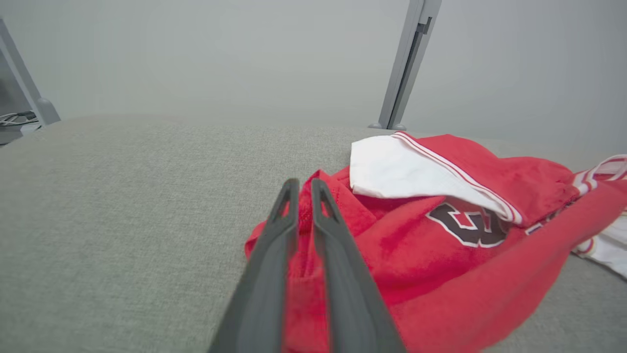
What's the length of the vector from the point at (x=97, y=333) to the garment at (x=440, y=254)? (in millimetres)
210
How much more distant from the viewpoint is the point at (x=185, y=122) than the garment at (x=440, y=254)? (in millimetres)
198
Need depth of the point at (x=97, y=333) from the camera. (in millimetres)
127
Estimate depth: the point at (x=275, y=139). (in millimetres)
319
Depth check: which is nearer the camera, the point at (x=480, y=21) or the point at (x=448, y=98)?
point at (x=480, y=21)
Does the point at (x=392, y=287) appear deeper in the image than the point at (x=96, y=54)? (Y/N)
N
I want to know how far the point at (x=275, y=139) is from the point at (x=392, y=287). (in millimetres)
230
